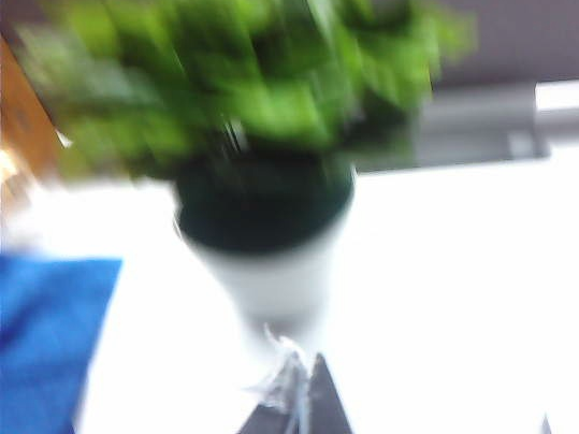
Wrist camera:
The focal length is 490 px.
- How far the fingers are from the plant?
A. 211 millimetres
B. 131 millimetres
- A. 211 millimetres
